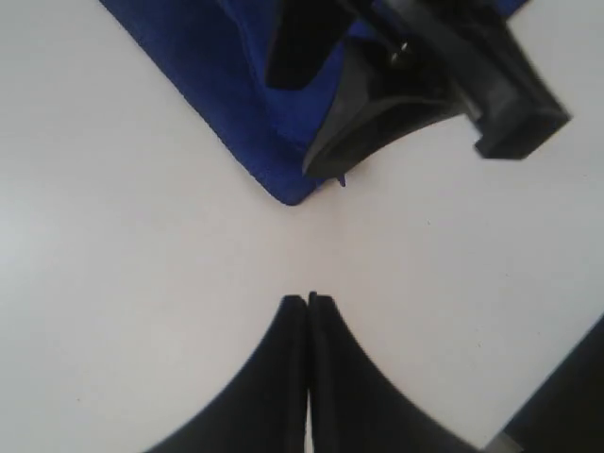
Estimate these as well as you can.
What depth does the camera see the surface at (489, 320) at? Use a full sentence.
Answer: From where the picture was taken, the surface at (489, 320) is about 28.2 cm away.
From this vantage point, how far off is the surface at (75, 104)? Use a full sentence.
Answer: The distance from the camera to the surface at (75, 104) is 32.1 cm.
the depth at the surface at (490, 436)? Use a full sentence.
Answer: The distance between the camera and the surface at (490, 436) comes out to 27.3 cm.
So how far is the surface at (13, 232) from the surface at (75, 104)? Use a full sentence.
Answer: The vector from the surface at (13, 232) to the surface at (75, 104) has a length of 9.5 cm.
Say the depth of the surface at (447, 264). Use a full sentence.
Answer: Looking through the camera, the surface at (447, 264) is about 28.7 cm away.
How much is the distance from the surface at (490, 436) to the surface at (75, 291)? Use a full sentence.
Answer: As the crow flies, the surface at (490, 436) to the surface at (75, 291) is 27.0 cm.
